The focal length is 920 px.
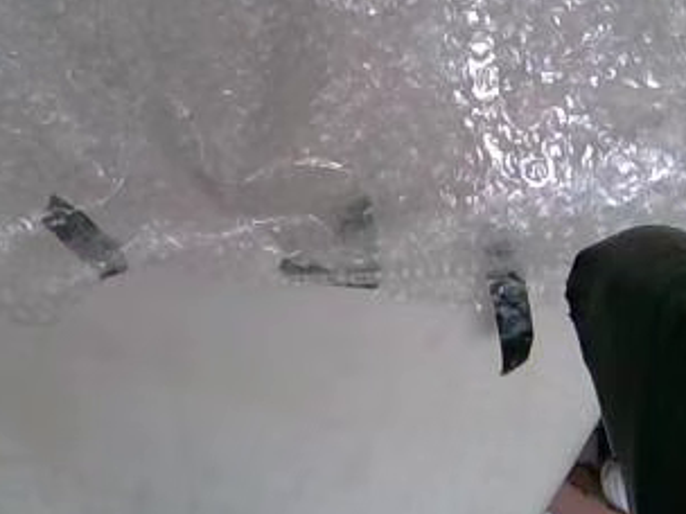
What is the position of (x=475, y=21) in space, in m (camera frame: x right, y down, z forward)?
(0.049, -0.089, 0.354)

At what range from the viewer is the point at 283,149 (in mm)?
389

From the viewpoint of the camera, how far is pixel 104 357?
1.929ft

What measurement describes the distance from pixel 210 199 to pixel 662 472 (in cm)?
32.4

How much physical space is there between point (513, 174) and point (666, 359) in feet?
1.004

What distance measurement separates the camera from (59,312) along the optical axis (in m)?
0.432

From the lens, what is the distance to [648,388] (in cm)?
9.4

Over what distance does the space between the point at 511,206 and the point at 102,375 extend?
32.3cm

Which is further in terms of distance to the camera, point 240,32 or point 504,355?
point 504,355

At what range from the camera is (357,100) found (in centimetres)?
37.5

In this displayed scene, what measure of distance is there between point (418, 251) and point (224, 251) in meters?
0.085

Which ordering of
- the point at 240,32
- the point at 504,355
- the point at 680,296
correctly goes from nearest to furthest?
the point at 680,296, the point at 240,32, the point at 504,355

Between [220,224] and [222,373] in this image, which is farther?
[222,373]

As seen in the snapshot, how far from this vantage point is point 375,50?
362 mm

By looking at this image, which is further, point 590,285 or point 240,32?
point 240,32

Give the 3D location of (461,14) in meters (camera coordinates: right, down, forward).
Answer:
(0.044, -0.091, 0.353)

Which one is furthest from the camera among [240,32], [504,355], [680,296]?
[504,355]

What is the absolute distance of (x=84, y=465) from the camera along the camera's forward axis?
70.4 centimetres

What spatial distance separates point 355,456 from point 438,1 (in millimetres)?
355

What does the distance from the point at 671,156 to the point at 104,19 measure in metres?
0.230

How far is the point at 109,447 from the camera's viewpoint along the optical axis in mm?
676

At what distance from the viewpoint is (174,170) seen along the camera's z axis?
396 millimetres

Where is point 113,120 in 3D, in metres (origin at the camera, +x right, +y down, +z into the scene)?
(-0.098, -0.059, 0.386)
